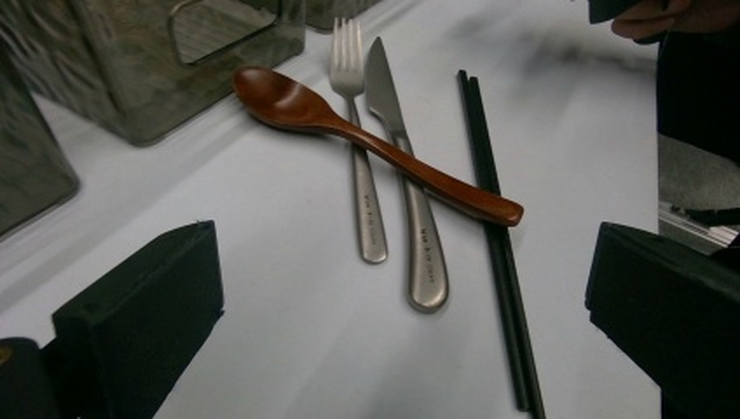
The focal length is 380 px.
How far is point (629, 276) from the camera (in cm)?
7.3
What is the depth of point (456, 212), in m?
0.20
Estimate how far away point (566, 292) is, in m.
0.18
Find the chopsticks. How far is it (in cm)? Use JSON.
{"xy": [501, 254], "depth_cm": 18.2}
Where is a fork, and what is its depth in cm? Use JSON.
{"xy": [363, 175], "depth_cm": 20.5}
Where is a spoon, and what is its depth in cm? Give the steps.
Location: (367, 138)
Edges: (234, 81), (523, 212)
Span in the image = √((523 - 234)² + (212 - 81)²) = 317 px
True span ≈ 17.9 cm
Depth = focal length · true span / span in the image = 380 · 17.9 / 317 = 21.5 cm
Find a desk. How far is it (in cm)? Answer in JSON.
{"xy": [288, 348], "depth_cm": 14.4}
